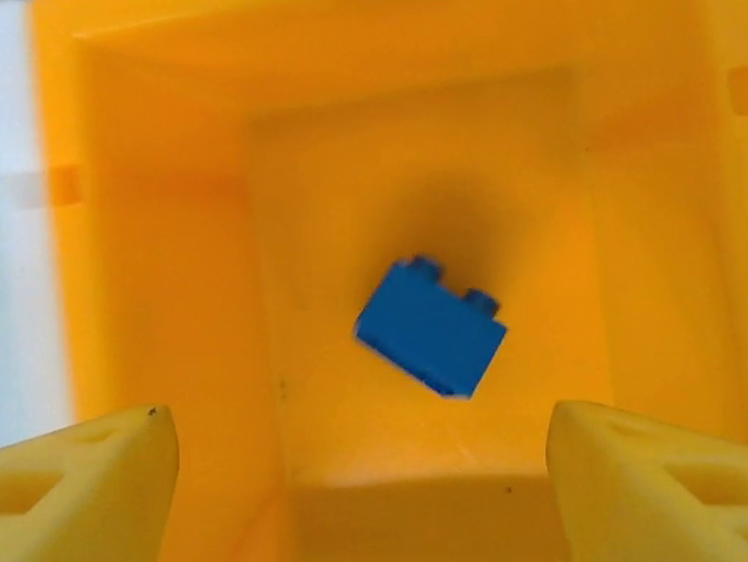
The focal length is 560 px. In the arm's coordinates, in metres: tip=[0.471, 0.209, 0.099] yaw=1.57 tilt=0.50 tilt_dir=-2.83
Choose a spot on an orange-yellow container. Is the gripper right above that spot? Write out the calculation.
Orange-yellow container: at (526, 92)
Where the gripper would land: (388, 370)
Offset right in the picture ≈ 0.037 m
Offset up in the picture ≈ 0.072 m
Picture right, in the arm's axes = (cos(yaw), sin(yaw)) = (cos(1.57), sin(1.57)) = (0.001, 1.000)
Picture up, in the arm's axes = (-sin(yaw), cos(yaw)) = (-1.000, 0.001)
Move = offset right × picture right + offset up × picture up = 0.037 × (0.001, 1.000) + 0.072 × (-1.000, 0.001) = (-0.072, 0.037) m
Target = tip + move = (0.471, 0.209) + (-0.072, 0.037) = (0.399, 0.246) m
Length of the move = √((-0.072)² + 0.037²) = 0.081 m
Lined up (within 0.02 m)? 0.081 ≥ 0.02, so no
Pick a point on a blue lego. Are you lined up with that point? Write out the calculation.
Blue lego: at (445, 337)
Where the gripper would land: (388, 370)
Offset right in the picture ≈ 0.013 m
Offset up in the picture ≈ 0.008 m
Picture right, in the arm's axes = (cos(yaw), sin(yaw)) = (cos(1.57), sin(1.57)) = (0.001, 1.000)
Picture up, in the arm's axes = (-sin(yaw), cos(yaw)) = (-1.000, 0.001)
Move = offset right × picture right + offset up × picture up = 0.013 × (0.001, 1.000) + 0.008 × (-1.000, 0.001) = (-0.008, 0.013) m
Target = tip + move = (0.471, 0.209) + (-0.008, 0.013) = (0.463, 0.222) m
Length of the move = √((-0.008)² + 0.013²) = 0.015 m
Lined up (within 0.02 m)? 0.015 < 0.02, so yes
